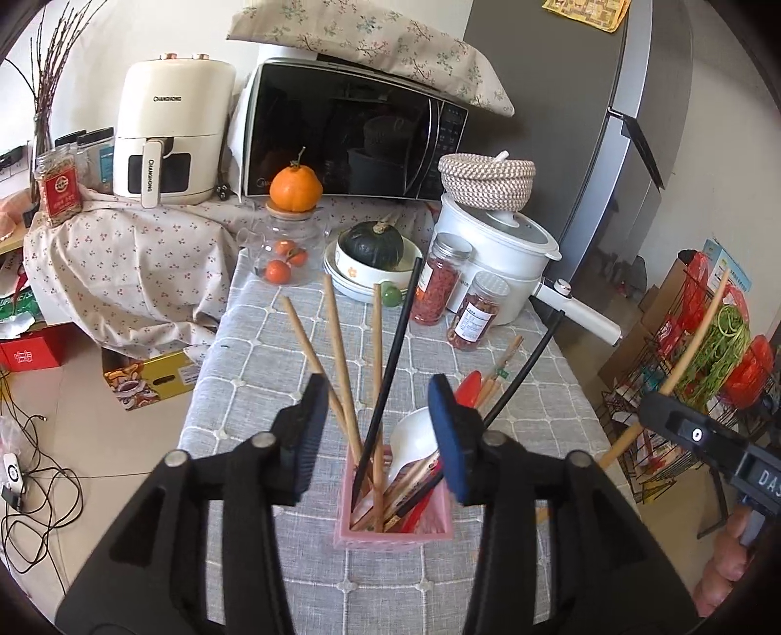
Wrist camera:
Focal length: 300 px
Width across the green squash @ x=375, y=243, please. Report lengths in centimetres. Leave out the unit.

10.2

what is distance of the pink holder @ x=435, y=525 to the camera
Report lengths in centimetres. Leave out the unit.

17.2

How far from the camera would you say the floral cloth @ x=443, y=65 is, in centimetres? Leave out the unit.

42.9

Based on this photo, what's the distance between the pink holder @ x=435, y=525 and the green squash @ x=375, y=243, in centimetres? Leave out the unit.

39.9

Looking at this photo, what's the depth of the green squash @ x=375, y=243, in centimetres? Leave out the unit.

47.2

